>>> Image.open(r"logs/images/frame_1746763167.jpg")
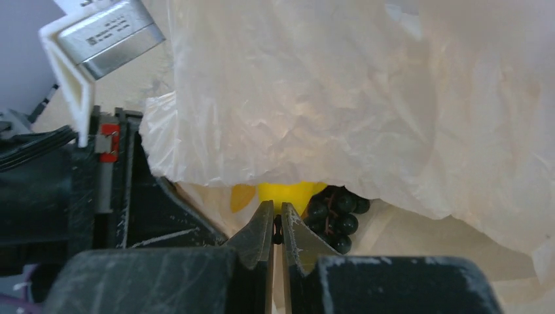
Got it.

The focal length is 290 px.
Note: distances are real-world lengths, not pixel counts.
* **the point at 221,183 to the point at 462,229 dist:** 8.1 in.
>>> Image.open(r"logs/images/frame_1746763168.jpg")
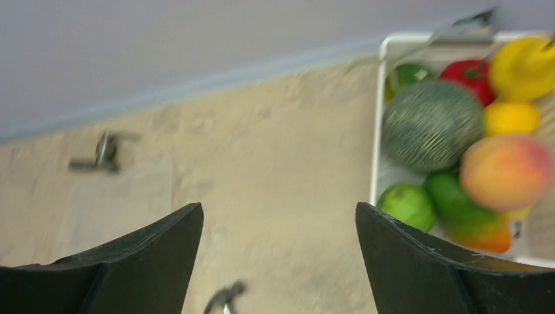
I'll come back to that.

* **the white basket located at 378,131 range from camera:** 14.1 in.
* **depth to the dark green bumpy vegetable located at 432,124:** 12.3 in.
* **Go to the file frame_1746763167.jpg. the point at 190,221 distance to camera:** 7.8 in.
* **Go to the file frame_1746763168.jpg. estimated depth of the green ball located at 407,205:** 12.9 in.
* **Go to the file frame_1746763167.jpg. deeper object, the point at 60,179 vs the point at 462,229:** The point at 462,229.
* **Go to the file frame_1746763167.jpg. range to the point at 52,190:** 5.6 in.
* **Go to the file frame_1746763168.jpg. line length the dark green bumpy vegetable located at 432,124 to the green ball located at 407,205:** 3.8 in.
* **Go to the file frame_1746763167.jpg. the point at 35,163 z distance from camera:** 5.6 in.
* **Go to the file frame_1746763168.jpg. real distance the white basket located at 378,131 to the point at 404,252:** 11.3 in.
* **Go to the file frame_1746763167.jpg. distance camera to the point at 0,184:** 5.3 in.
